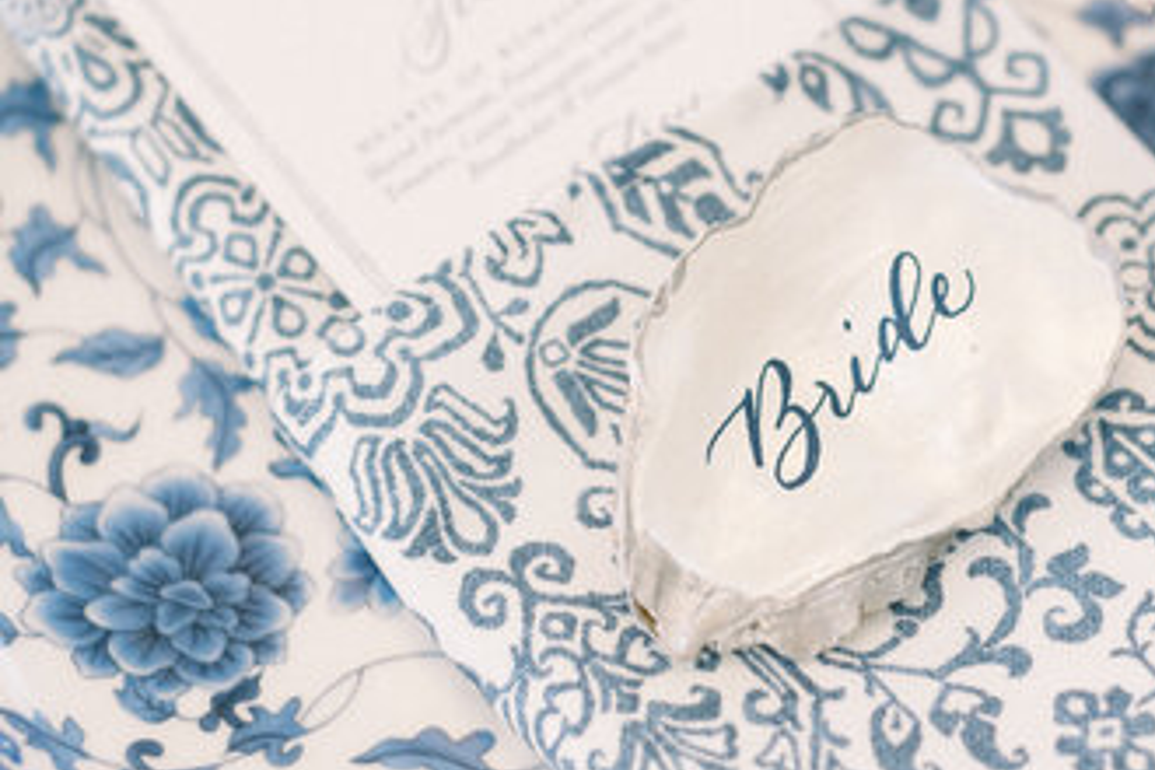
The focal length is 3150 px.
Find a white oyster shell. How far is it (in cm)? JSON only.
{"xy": [831, 432], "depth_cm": 43.2}
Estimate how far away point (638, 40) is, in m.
0.47
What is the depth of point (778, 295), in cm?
43.9
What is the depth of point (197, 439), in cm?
46.1
